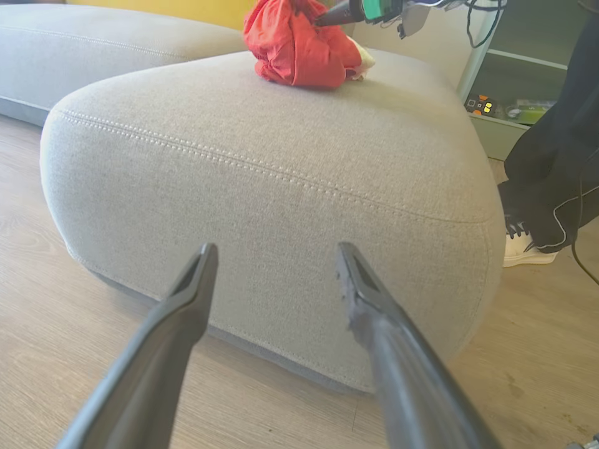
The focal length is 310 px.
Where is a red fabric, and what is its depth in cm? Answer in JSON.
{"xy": [305, 52], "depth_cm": 35.9}
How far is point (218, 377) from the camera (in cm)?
45.2
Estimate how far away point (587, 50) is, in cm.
57.2
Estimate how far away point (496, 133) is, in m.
1.462
